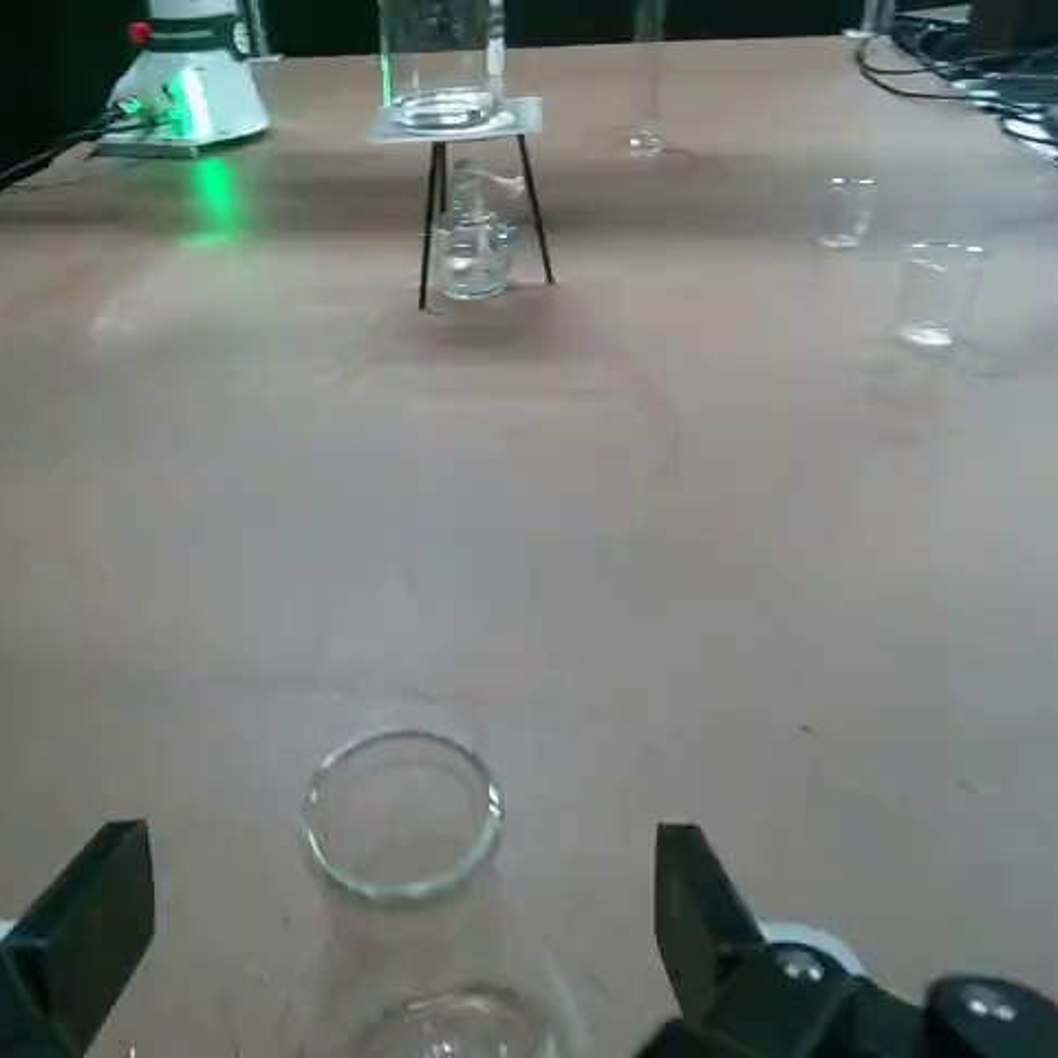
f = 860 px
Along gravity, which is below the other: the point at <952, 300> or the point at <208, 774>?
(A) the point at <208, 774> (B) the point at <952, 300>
(A) the point at <208, 774>
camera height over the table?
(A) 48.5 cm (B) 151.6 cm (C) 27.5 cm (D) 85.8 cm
(C) 27.5 cm
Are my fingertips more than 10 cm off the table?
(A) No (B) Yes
(B) Yes
